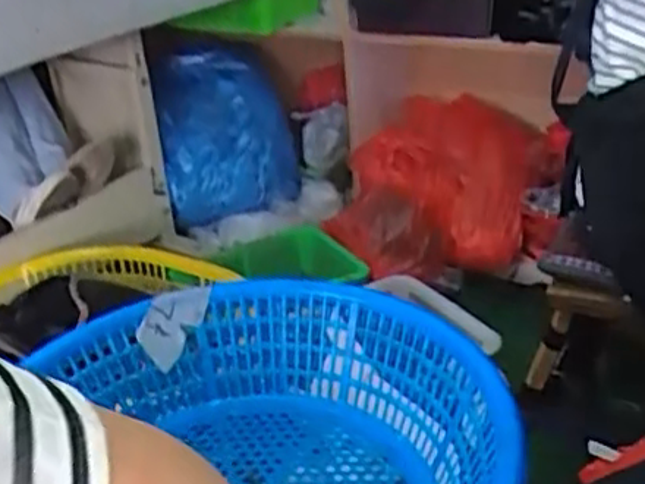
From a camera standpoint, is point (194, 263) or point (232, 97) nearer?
point (194, 263)

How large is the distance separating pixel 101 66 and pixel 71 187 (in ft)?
0.78

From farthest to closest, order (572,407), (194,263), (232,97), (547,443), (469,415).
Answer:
(232,97)
(194,263)
(572,407)
(547,443)
(469,415)

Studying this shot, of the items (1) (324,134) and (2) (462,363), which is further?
(1) (324,134)

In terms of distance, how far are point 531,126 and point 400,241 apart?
0.32 m

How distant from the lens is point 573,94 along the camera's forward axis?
1157 millimetres

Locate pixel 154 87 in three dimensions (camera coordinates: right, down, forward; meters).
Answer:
(-0.343, -0.316, 1.729)

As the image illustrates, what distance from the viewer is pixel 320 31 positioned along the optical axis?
1640 mm

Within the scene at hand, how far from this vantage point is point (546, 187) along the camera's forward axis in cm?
166.8

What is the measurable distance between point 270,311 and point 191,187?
83.8 cm

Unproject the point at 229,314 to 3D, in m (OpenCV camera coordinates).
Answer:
(-0.106, 0.083, 0.964)

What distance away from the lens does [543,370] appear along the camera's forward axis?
1216 mm

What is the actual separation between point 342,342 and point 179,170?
908 mm

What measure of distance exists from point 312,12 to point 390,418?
95.3 cm

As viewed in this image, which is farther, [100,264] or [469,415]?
[100,264]

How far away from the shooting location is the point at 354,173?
181.4cm

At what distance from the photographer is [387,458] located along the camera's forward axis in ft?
2.84

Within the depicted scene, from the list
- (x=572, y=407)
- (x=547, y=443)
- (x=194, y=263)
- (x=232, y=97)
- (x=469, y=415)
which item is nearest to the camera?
(x=469, y=415)

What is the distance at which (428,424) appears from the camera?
862mm

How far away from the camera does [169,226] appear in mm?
1770

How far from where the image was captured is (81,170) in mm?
1610

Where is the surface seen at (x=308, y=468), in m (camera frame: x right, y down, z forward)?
(-0.015, 0.236, 0.883)

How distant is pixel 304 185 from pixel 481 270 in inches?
15.98
